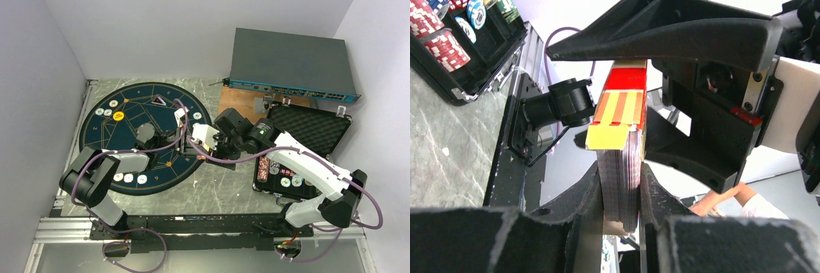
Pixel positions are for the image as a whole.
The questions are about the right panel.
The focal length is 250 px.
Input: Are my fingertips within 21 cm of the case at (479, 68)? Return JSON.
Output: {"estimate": false}
